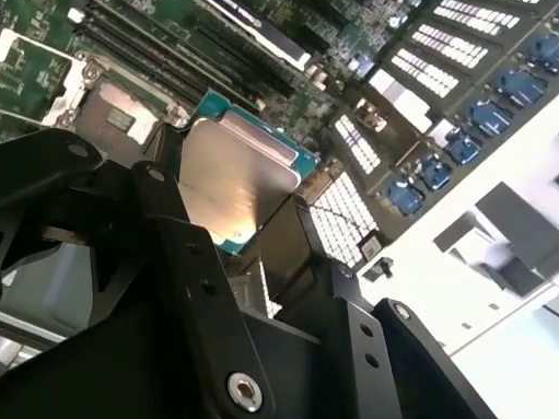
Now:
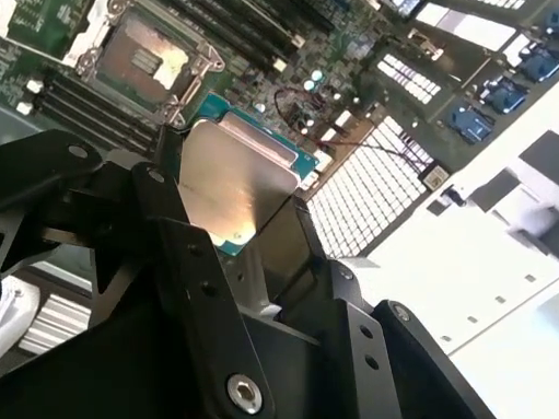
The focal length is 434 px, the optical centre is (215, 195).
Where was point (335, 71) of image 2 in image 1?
[297, 127]
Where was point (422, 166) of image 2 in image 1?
[364, 232]
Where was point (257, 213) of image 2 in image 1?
moved
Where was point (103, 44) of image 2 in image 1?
[80, 105]
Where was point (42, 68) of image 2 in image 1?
[23, 127]
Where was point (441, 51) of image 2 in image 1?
[384, 123]
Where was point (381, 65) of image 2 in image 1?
[338, 124]
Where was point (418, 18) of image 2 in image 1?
[371, 82]
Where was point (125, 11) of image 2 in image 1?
[99, 77]
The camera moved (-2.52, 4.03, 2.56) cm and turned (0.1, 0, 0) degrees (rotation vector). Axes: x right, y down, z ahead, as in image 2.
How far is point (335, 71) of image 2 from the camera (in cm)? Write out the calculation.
Same point in image 1: (297, 127)
Lens distortion: small
Without the rotation = (297, 127) rotated by (-0.1, 0, 0) degrees = (297, 128)
Parallax in y = 128 − 71 = 57 px
Pixels from centre = 128 − 195 = -67 px
Depth = (focal length × move down − pixels from centre × move ahead) ÷ parallax = (434 × 4.03 − (-67) × 2.56) ÷ 57 = (1749.02 − (-171.52)) ÷ 57 = 1920.54 ÷ 57 = 33.7 cm
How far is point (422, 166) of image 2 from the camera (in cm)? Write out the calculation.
Same point in image 1: (364, 232)
Lens distortion: small
Without the rotation = (364, 232) rotated by (-0.1, 0, 0) degrees = (364, 233)
Parallax in y = 233 − 166 = 67 px
Pixels from centre = 233 − 195 = 38 px
Depth = (focal length × move down − pixels from centre × move ahead) ÷ parallax = (434 × 4.03 − 38 × 2.56) ÷ 67 = (1749.02 − 97.28) ÷ 67 = 1651.74 ÷ 67 = 24.7 cm
